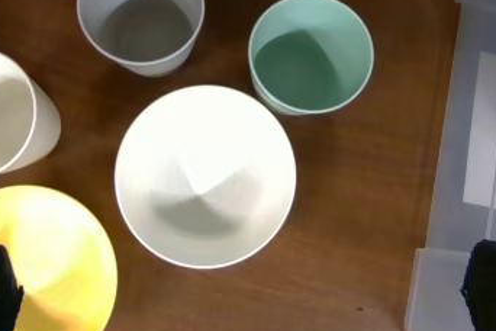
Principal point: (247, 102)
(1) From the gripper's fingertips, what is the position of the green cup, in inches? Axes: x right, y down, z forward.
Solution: (2.0, -3.1, 10.6)
